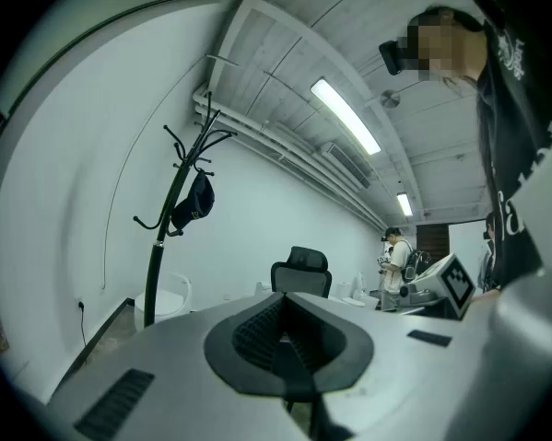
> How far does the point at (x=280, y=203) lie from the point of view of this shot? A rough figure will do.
233 centimeters
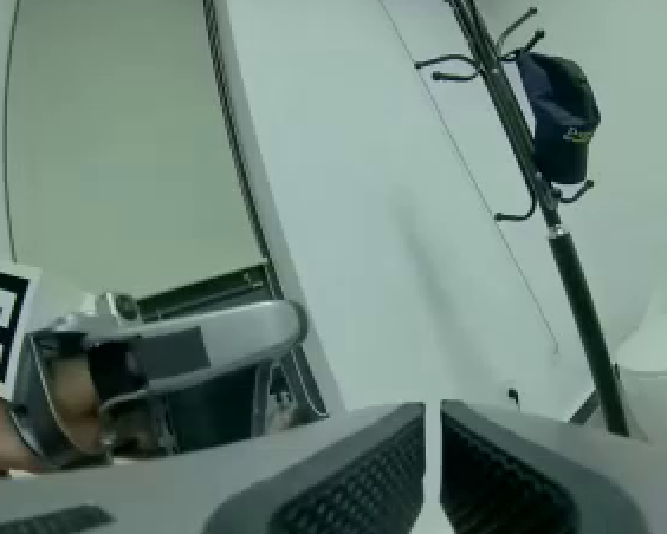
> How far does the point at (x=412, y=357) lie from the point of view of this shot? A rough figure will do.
115 centimeters
